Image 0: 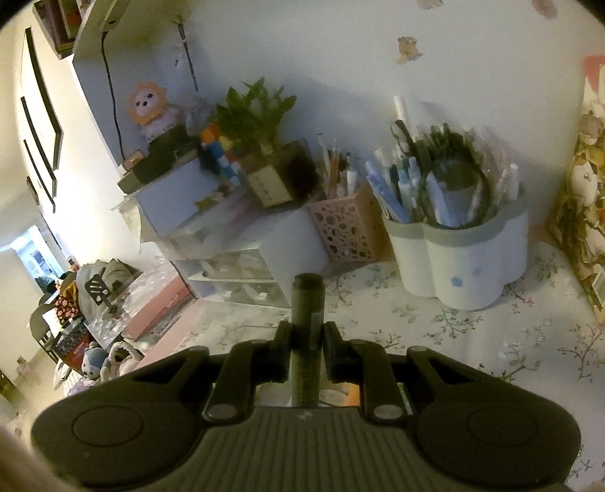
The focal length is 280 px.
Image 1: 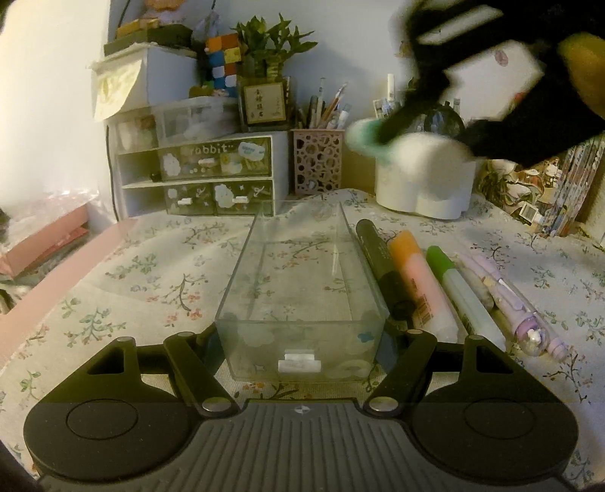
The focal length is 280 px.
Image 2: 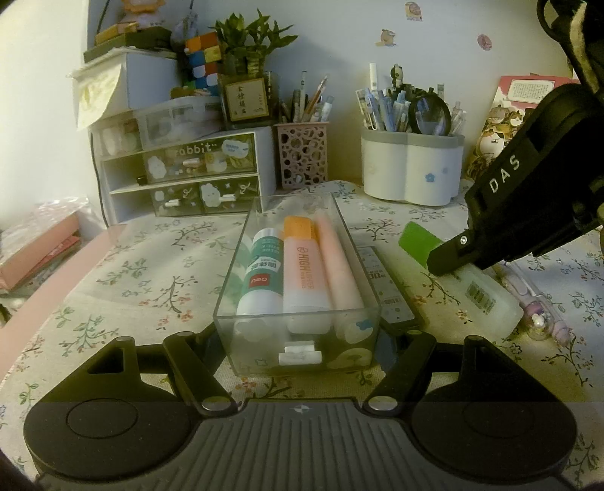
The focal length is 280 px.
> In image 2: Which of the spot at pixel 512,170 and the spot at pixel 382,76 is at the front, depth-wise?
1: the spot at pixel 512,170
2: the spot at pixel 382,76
1
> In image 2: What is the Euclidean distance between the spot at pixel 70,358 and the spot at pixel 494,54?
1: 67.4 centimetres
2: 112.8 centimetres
1
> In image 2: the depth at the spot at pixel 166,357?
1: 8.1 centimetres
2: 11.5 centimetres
1
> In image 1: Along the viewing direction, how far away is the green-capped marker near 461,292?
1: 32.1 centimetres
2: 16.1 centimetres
2
